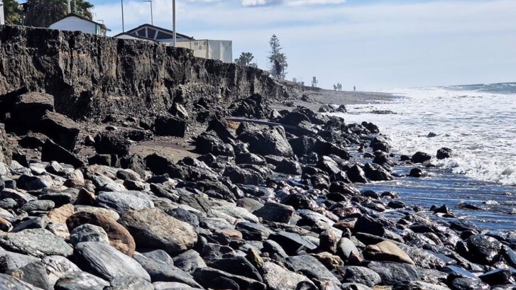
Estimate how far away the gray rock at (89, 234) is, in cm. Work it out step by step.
Edges: (69, 237), (107, 235)
Physical size ~ 25.0 cm
Apparent size = sqrt((107 - 69)**2 + (237 - 235)**2) = 38 px
Focal length ~ 660 px
Depth = focal length * physical size / apparent size = 660 * 25.0 / 38 = 434.2 cm
